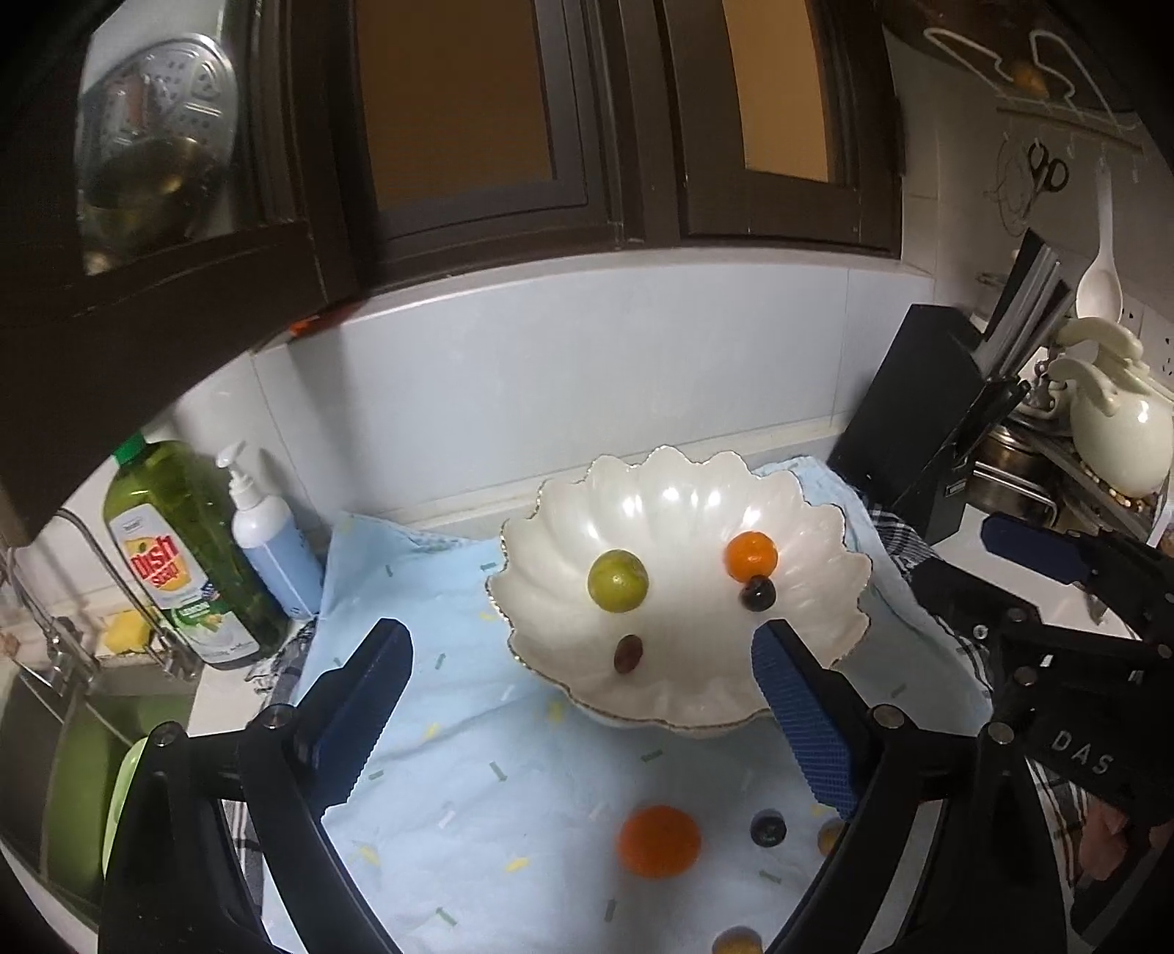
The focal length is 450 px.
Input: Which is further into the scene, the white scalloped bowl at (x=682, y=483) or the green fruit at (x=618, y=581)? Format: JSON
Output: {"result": "white scalloped bowl"}
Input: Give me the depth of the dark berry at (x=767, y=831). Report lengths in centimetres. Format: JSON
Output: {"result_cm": 19.5}
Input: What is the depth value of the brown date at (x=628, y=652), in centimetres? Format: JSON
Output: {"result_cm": 30.7}
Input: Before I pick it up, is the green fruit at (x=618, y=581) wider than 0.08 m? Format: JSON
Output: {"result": false}
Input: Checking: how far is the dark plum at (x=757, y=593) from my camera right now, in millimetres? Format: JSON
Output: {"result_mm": 327}
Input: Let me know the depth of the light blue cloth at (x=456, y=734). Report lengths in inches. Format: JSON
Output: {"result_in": 11.0}
